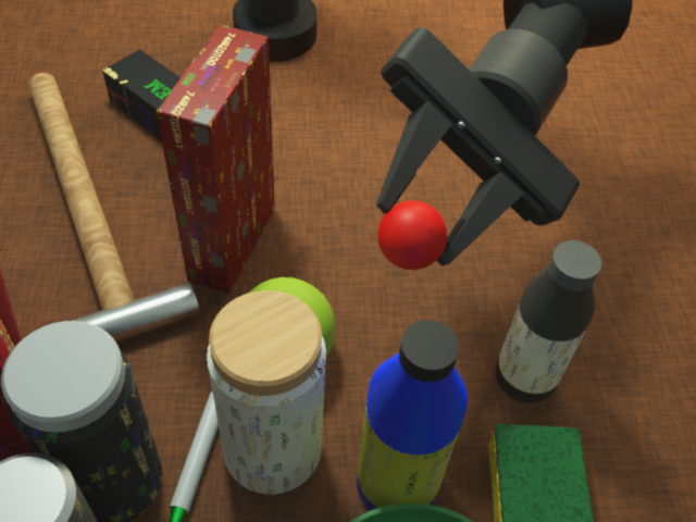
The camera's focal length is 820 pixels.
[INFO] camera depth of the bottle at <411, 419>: 44.0 centimeters
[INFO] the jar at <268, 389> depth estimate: 43.9 centimeters
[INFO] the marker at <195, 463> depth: 55.1 centimeters
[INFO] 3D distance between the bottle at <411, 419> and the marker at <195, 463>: 18.4 centimeters
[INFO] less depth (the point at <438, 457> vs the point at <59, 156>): the point at <438, 457>
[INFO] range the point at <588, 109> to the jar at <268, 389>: 51.4 centimeters
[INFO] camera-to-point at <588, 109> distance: 80.8 centimeters
